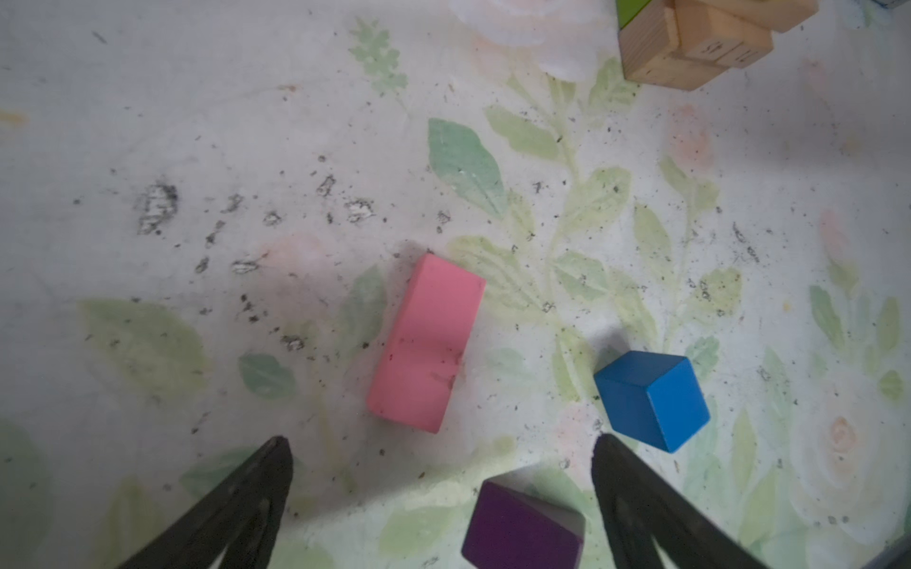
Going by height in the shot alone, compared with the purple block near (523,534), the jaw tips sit higher.
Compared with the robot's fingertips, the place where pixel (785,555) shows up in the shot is lower.
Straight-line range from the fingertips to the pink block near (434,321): 4.6 centimetres.
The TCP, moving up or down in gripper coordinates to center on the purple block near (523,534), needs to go 5.5 centimetres down.
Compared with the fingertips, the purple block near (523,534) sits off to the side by 3.2 centimetres to the right.
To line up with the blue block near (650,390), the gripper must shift right.
